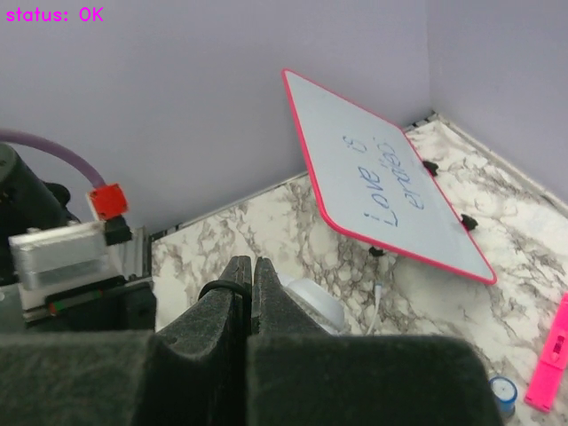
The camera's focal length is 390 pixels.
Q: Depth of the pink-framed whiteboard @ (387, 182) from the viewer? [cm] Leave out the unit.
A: 58.4
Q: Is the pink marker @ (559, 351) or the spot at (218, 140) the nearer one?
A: pink marker @ (559, 351)
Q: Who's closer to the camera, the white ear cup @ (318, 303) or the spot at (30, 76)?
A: white ear cup @ (318, 303)
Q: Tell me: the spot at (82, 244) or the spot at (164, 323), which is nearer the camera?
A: spot at (82, 244)
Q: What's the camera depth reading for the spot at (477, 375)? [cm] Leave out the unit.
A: 3.2
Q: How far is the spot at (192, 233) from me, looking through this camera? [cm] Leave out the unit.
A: 85.0
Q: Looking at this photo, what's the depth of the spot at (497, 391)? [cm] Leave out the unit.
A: 41.3
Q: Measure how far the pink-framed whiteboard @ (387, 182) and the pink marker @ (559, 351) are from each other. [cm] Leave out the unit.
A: 29.8
